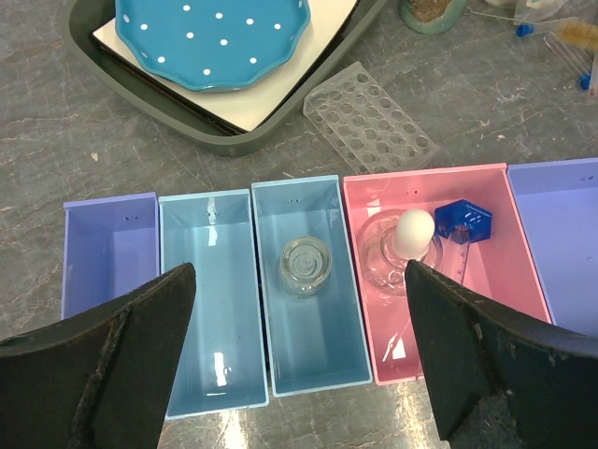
From the camera's view, relative to the blue dotted plate located at <202, 44>, the small blue cap located at <462, 212> is on the right.
When the pink bin located at <501, 271> and the blue bin located at <316, 339> are compared, the object farther from the robot's fingertips is the pink bin.
From the white stopper, the jaws are off to the left as seen in the photo.
In this shot, the vertical image direction of the blue dotted plate located at <202, 44> with respect to the small blue cap located at <462, 212> is up.
